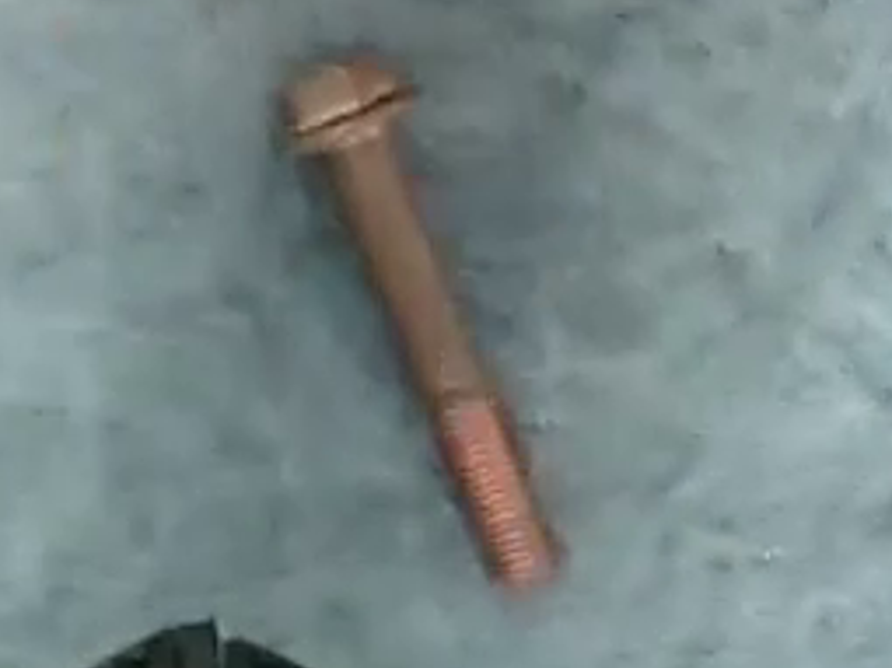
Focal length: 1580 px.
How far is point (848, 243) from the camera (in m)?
0.236
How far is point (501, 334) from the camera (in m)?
0.221
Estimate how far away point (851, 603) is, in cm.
23.7
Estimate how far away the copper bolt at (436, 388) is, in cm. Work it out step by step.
Actual span ≈ 7.5 cm
Endpoints: (332, 59), (498, 582)
Apparent span = √((498 - 332)² + (582 - 59)²) = 549 px
Depth = focal length × actual span / apparent span = 1580 × 7.5 / 549 = 21.6 cm
